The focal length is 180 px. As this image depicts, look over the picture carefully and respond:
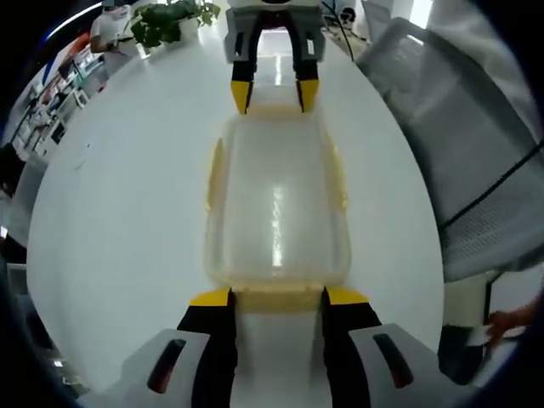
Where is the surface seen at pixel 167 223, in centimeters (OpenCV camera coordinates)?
(-10.3, 1.8, 14.6)

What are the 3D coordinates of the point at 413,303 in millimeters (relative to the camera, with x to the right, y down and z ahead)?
(126, 91, 112)

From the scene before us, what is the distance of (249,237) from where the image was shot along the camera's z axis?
14.0 centimetres

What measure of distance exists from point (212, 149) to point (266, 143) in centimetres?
5.7

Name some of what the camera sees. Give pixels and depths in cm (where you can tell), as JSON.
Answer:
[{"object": "clear container", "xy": [276, 208]}, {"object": "potted plant", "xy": [166, 21]}, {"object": "side latch", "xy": [212, 174], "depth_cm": 16.2}, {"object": "white table", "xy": [110, 220]}, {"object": "mesh chair", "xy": [463, 161]}]

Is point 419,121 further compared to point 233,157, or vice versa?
point 419,121

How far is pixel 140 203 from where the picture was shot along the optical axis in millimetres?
154

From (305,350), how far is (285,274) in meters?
0.07

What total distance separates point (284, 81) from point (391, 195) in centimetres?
22.4

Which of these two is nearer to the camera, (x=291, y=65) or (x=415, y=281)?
(x=415, y=281)

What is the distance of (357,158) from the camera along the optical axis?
17.1cm

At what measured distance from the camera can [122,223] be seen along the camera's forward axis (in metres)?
0.14

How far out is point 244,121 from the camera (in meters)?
0.19

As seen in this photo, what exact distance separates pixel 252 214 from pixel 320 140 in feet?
0.34

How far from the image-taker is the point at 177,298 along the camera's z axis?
4.70 inches

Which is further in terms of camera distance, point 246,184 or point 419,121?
point 419,121

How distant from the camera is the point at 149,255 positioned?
0.437ft

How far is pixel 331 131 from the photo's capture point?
18.7 centimetres
